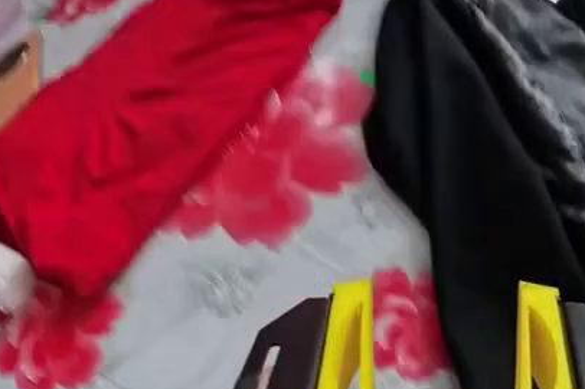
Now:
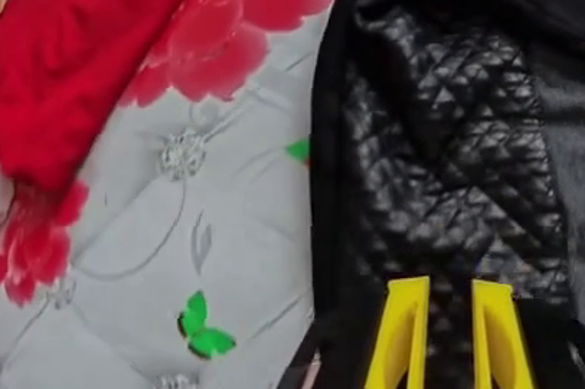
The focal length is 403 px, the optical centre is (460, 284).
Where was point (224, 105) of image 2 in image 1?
[270, 255]
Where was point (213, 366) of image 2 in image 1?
out of view
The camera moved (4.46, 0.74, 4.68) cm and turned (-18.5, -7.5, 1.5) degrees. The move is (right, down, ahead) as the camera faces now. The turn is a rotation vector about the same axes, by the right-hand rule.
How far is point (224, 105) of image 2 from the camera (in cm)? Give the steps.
Same point in image 1: (270, 255)
Lens distortion: too large to triangulate
Depth by eye ≈ 20.1 cm
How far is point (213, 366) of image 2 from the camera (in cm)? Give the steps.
Same point in image 1: out of view, so can't triangulate
Depth by eye ≈ 19.1 cm
